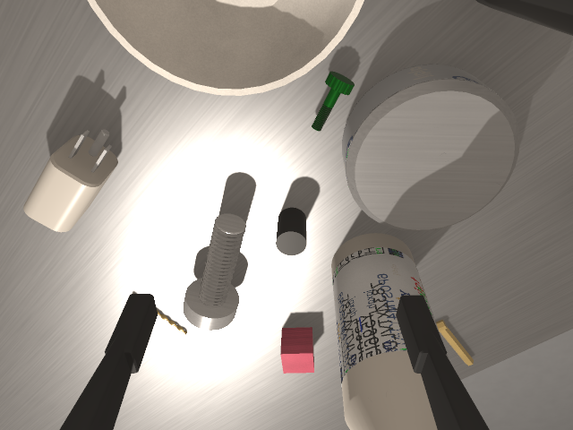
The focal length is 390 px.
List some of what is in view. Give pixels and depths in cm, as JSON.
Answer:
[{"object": "bottle", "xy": [377, 335], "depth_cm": 19.8}, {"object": "cube", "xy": [297, 350], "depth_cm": 30.2}, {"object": "hex key", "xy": [454, 342], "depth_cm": 31.5}, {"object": "bolt", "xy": [337, 87], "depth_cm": 19.6}, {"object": "cap", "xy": [291, 231], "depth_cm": 23.3}, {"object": "plug", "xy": [71, 181], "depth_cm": 20.4}]

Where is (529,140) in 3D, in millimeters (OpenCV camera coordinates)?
(138, -42, 223)

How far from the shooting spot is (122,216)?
0.263 m

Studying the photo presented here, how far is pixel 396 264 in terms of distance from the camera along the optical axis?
23.9 cm

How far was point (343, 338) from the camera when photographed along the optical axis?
216 mm

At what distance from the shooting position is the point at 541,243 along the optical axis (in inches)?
10.38

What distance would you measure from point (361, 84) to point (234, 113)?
0.233 feet

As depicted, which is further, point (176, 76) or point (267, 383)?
point (267, 383)

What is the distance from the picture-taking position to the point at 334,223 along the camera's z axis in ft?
0.854

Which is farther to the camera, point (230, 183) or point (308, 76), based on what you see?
point (230, 183)

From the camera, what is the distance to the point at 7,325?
33.2cm

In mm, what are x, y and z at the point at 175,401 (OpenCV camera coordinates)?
(-110, 185, 390)

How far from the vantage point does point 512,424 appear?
1.910 m

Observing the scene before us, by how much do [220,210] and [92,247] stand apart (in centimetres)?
10.1

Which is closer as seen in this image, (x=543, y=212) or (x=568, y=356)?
(x=543, y=212)

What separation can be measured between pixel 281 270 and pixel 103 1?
192mm

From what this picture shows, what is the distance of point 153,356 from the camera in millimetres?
350

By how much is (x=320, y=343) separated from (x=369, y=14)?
0.249 metres
